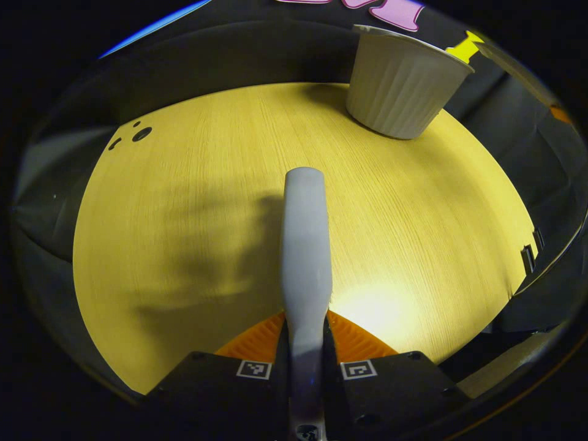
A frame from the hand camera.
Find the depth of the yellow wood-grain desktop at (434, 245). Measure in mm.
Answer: 221
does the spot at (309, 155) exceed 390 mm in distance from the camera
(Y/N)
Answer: N
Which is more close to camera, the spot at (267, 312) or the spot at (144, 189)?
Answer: spot at (267, 312)
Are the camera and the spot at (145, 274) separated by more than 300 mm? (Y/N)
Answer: N
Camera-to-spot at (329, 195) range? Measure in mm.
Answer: 249
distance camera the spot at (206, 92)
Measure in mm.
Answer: 357
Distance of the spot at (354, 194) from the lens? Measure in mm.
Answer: 251
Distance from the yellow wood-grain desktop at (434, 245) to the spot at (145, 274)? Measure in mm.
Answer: 397
